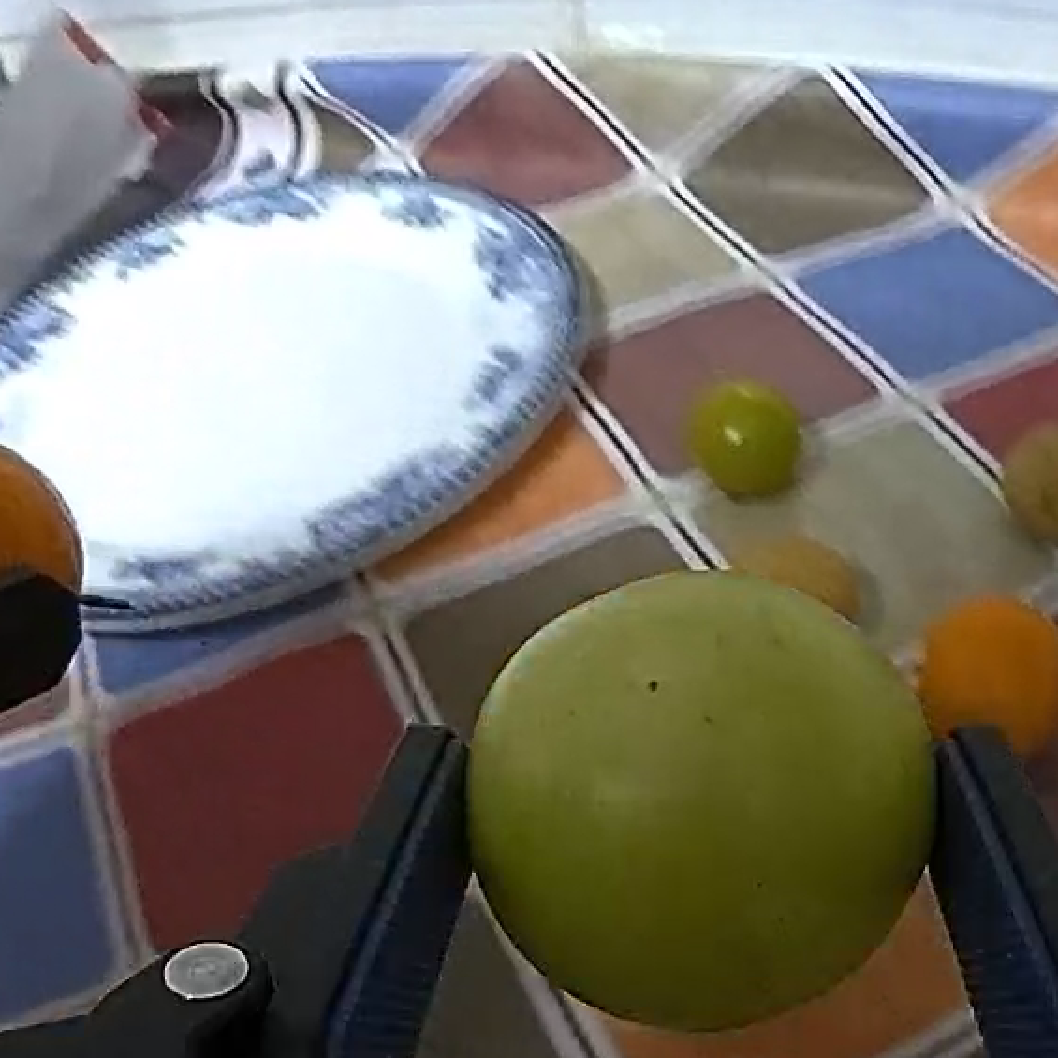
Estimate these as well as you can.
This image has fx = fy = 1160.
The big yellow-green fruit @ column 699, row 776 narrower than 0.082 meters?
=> yes
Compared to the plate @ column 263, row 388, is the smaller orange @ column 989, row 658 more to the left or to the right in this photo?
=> right
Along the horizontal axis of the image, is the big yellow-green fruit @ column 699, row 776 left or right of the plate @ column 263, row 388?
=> right
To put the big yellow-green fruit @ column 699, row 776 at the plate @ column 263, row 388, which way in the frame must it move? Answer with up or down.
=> up
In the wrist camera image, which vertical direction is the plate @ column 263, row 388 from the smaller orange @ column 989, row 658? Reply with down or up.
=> up
